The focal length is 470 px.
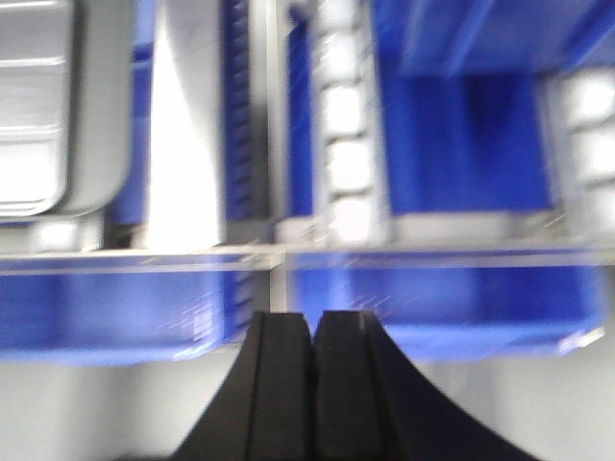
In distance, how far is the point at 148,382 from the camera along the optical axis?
0.94 m

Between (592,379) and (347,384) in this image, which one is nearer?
(347,384)

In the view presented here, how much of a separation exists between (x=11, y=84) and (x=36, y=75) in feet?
0.05

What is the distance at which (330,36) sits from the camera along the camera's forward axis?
0.30m

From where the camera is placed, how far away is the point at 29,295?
0.78 meters

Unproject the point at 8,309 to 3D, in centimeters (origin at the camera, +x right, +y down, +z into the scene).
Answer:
(-45.2, 14.5, 72.4)

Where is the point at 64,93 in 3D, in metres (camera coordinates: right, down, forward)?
(-0.146, -0.073, 0.290)

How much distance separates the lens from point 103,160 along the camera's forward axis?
271 mm

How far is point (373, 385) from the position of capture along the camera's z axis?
87mm

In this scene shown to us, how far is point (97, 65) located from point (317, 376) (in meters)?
0.27

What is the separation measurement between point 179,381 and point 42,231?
2.408ft

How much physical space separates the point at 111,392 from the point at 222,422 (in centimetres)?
101.8

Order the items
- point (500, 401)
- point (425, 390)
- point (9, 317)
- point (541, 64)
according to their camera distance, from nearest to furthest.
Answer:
point (425, 390), point (541, 64), point (9, 317), point (500, 401)

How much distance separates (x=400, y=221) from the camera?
10.88 inches

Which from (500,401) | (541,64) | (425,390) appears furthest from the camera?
(500,401)

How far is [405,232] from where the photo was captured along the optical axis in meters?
0.28

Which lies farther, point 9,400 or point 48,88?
point 9,400

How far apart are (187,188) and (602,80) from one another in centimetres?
26.8

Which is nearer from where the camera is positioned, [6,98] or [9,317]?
[6,98]

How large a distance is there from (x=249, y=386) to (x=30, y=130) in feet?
0.90

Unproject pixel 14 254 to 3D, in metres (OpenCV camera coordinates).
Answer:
(-0.190, 0.027, 0.312)

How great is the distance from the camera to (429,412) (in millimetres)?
75

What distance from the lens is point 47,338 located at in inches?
33.64
